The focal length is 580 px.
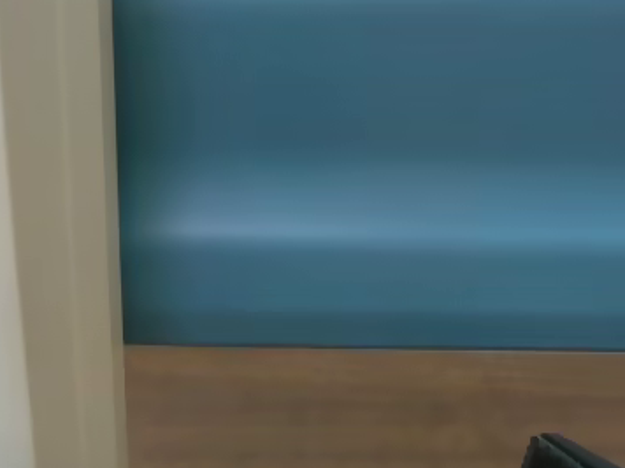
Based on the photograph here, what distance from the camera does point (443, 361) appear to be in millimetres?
446

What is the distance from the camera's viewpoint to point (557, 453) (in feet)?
0.30

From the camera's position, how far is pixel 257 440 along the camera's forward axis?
1.172 ft

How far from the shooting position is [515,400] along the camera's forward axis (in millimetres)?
410

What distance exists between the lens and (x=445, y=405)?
1.311 feet

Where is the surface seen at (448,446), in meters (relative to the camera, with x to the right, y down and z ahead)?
(0.085, 0.134, 0.365)

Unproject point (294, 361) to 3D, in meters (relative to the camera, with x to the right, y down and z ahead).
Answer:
(-0.015, 0.098, 0.434)

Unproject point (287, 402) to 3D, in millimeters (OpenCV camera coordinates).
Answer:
(-18, 117, 392)

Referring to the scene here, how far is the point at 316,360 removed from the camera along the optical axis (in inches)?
17.24

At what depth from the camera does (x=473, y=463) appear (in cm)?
35.3

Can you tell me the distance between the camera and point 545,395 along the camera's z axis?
416 mm

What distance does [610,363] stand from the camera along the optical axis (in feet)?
1.50
